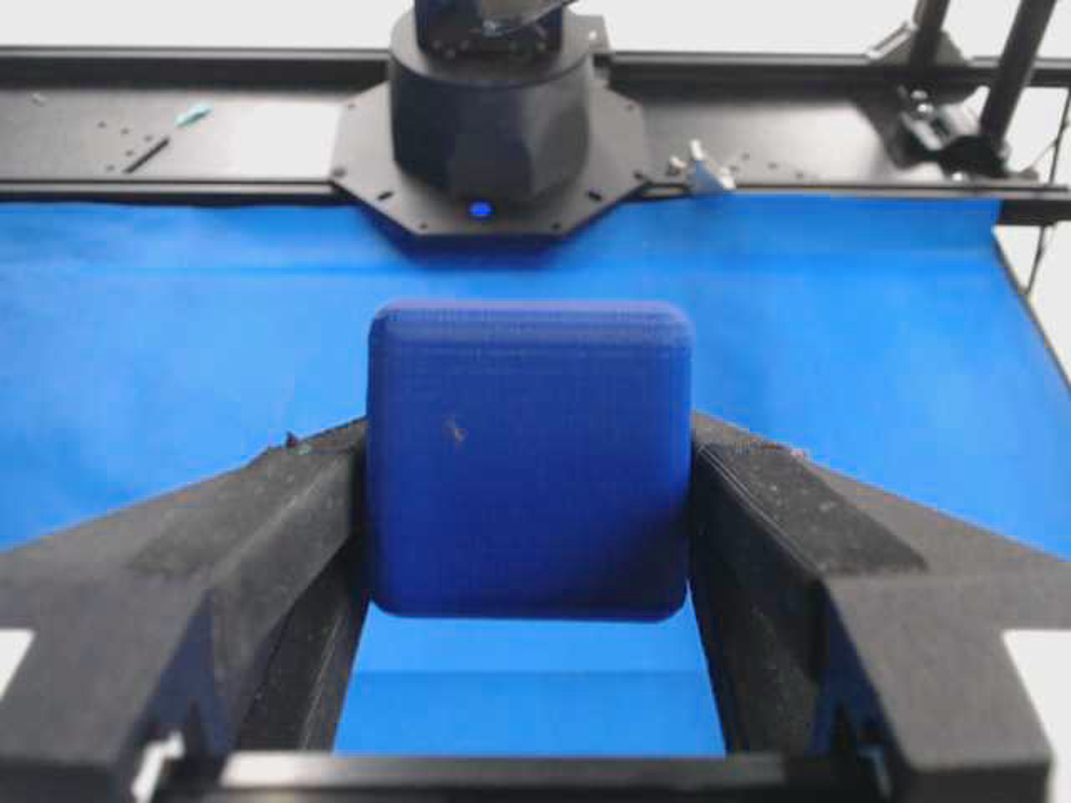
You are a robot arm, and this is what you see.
Question: Would the blue block at (531, 457) go between two walls 2 centimetres apart?
A: Yes
B: No
Answer: B: No

Question: At what distance from the camera does the blue block at (531, 457) appear?
A: 13.8 centimetres
B: 26.1 centimetres
C: 7.3 centimetres
Answer: A: 13.8 centimetres

